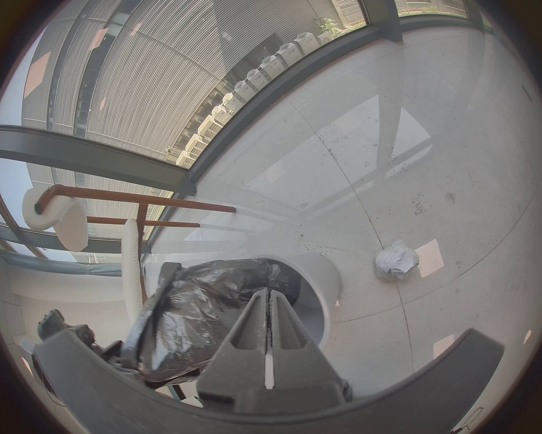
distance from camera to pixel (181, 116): 0.559 m
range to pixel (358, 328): 0.336 m
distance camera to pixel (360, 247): 0.367 m
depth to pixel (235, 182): 0.666 m
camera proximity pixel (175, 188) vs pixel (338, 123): Pixel (338, 123)
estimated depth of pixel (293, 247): 0.483 m
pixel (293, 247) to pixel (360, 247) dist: 0.211 m
